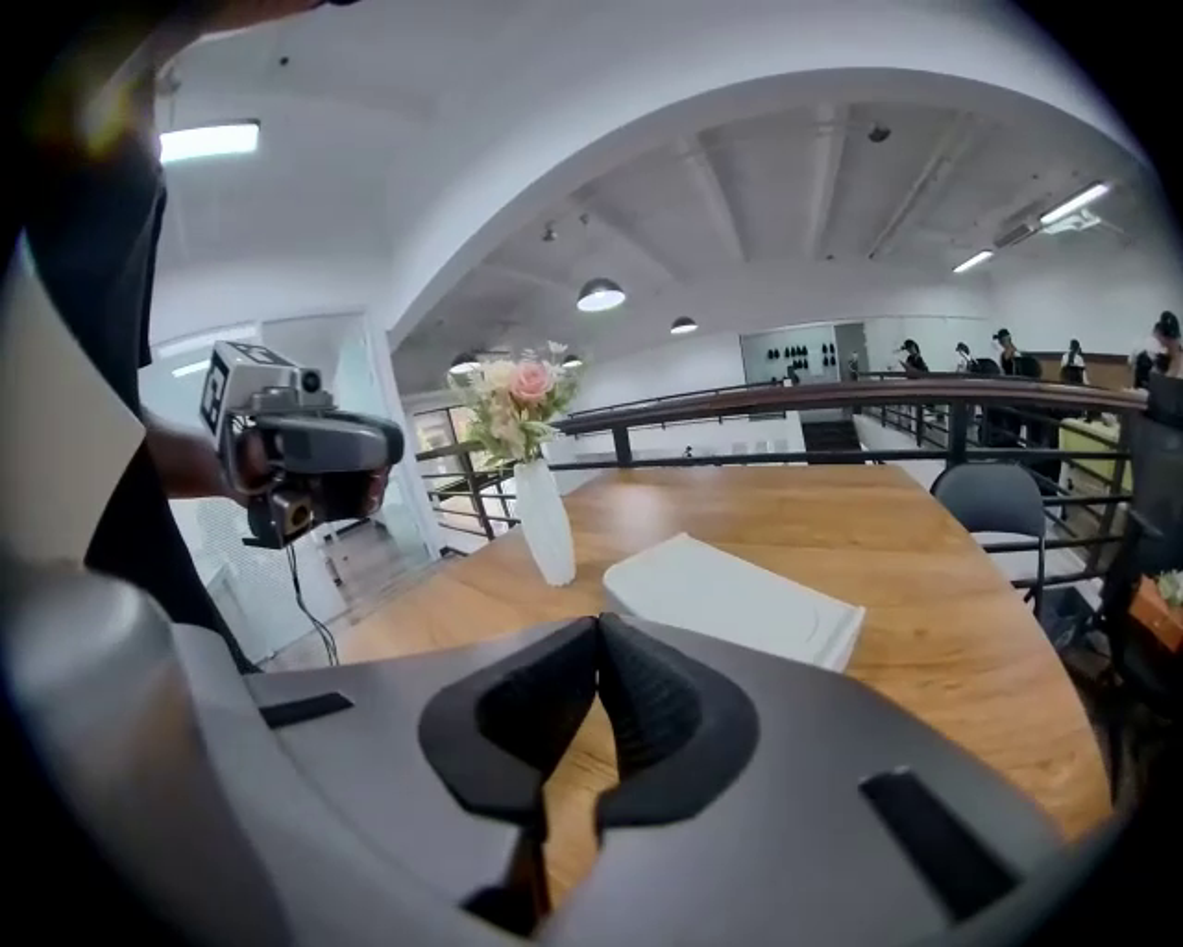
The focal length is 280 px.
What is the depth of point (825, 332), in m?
4.19
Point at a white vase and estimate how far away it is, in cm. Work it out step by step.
Location: (540, 504)
Edges: (523, 529), (566, 516)
Size in the image = sqrt((566 - 523)**2 + (529 - 516)**2) = 45 px
Actual size ~ 6.6 cm
Depth = focal length * actual size / size in the image = 280 * 6.6 / 45 = 41.1 cm
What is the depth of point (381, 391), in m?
2.03
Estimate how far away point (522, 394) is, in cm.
29.4
